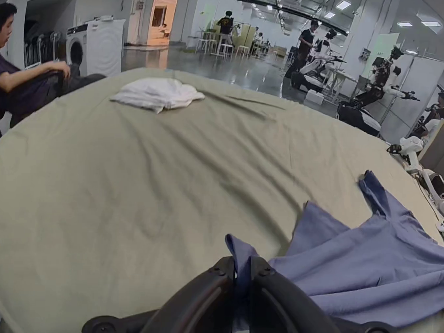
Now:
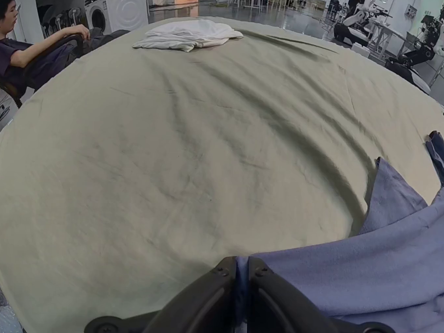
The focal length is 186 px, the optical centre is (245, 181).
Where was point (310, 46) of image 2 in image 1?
[261, 105]
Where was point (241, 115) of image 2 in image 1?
[199, 176]
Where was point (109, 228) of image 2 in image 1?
[104, 259]
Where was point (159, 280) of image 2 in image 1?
[146, 294]
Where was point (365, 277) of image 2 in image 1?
hidden
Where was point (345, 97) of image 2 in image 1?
[284, 154]
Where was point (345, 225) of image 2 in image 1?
[274, 252]
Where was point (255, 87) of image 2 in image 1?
[211, 152]
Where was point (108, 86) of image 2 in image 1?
[91, 138]
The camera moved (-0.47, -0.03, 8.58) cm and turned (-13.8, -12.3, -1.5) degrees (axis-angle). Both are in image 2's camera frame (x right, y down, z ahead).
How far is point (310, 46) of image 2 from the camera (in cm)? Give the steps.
In image 1: (261, 105)
Lens distortion: too large to triangulate
Depth by eye ≈ 49.6 cm
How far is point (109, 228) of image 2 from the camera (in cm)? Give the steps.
In image 1: (104, 259)
Lens distortion: too large to triangulate
Depth by eye ≈ 14.5 cm
